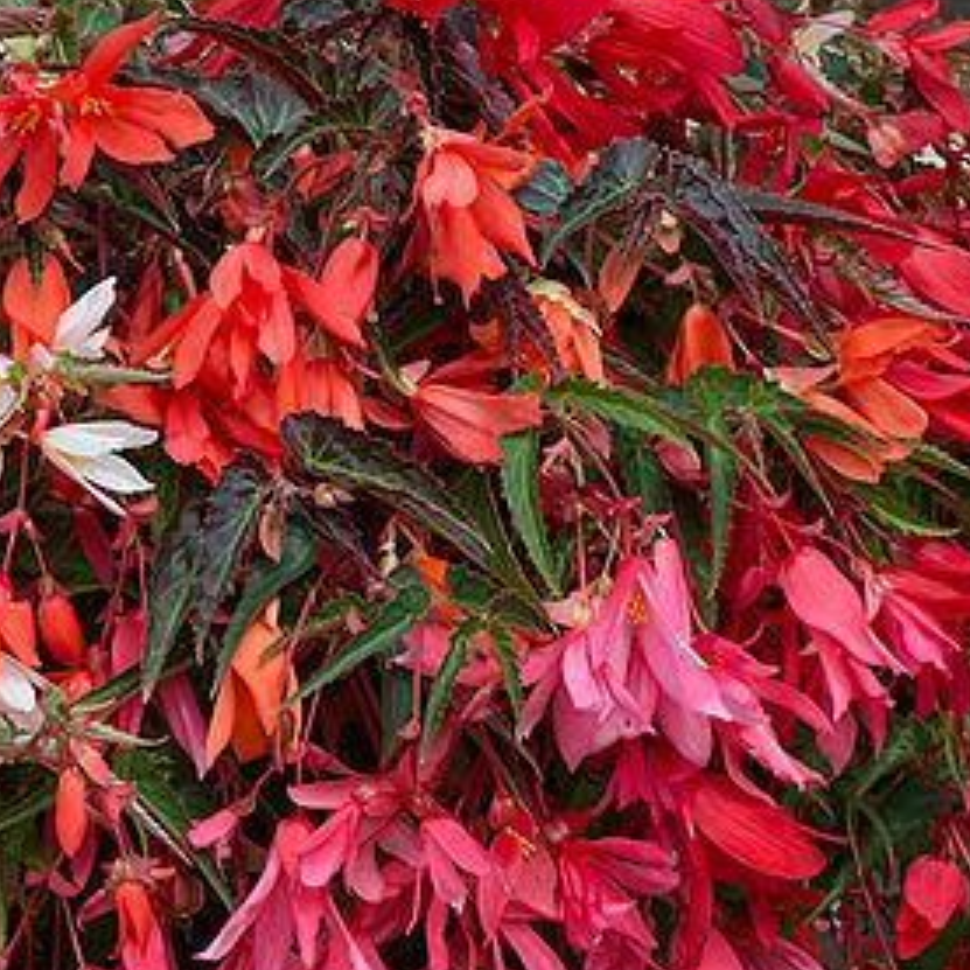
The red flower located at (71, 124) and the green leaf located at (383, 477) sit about 0.19 meters from each other.
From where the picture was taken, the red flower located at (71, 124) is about 1.87 meters away.
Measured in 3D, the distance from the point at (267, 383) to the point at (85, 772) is 0.17 meters.
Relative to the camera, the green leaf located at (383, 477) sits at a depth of 1.85 meters.
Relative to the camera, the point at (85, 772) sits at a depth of 1.82 meters.
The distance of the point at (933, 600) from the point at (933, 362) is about 0.13 meters.
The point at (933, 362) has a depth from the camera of 1.97 meters.
